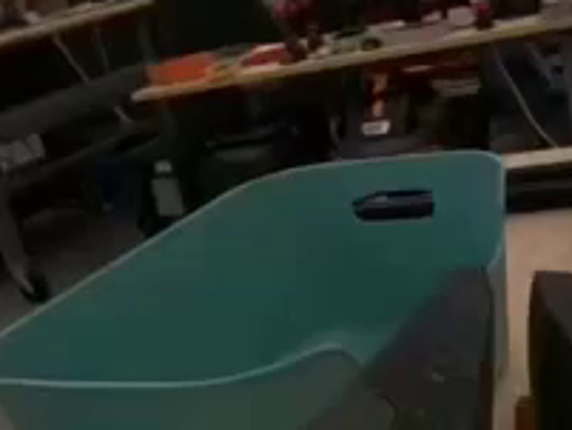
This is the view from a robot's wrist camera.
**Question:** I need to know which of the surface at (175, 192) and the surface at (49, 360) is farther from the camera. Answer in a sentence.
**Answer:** I'd go with the surface at (175, 192).

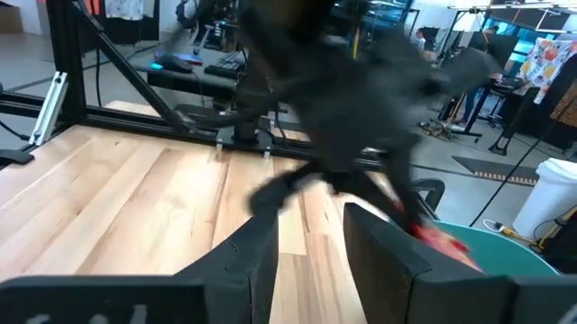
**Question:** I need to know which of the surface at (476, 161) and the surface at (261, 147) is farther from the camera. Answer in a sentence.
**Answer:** I'd go with the surface at (476, 161).

